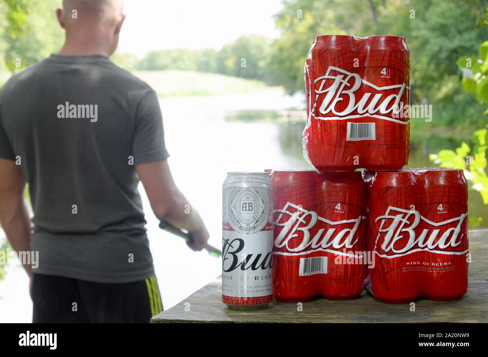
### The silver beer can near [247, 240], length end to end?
168 mm.

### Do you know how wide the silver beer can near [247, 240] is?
61 mm.

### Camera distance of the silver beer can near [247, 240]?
902 mm.

